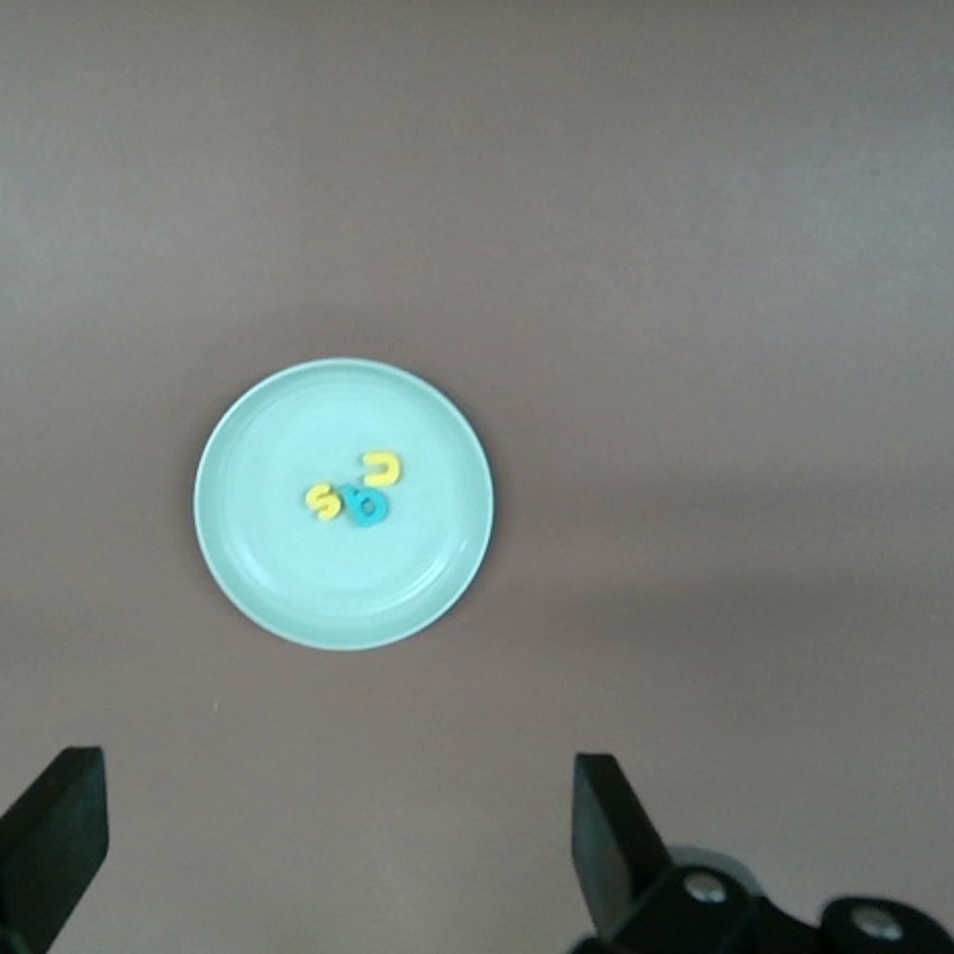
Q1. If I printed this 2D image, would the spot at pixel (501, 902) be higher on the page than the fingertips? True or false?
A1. False.

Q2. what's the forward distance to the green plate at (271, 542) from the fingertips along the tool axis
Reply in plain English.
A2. The along-axis distance from the fingertips to the green plate at (271, 542) works out to 39.1 centimetres.

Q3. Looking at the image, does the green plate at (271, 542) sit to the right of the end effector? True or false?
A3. False

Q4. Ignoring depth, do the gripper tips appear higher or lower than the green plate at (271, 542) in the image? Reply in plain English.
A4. The gripper tips are lower in the image.

